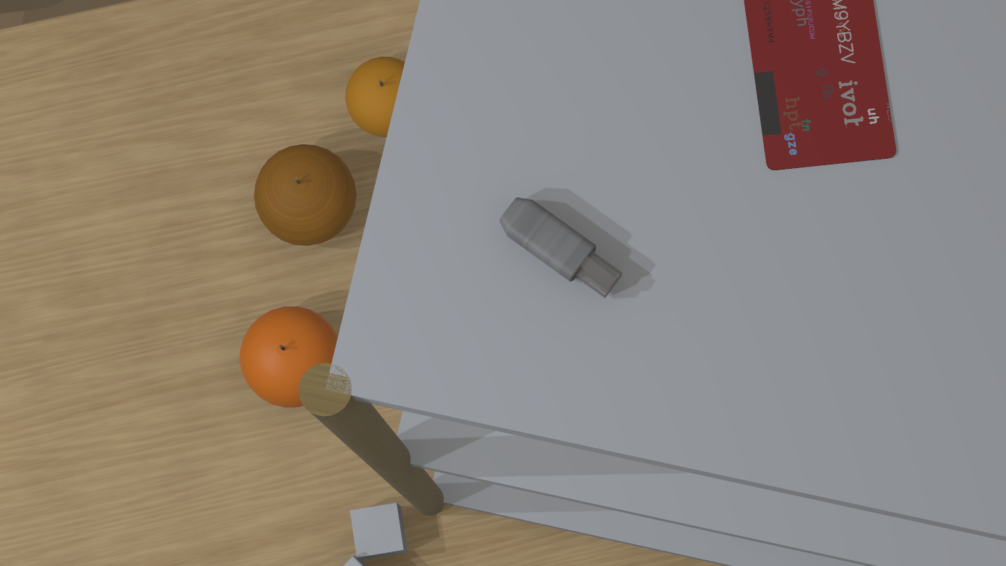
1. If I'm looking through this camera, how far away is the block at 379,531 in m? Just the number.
1.2
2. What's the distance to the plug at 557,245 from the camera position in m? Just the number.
0.7
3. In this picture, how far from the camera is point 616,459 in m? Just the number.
1.0
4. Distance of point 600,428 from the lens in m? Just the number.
0.7
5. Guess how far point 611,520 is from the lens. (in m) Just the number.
1.2
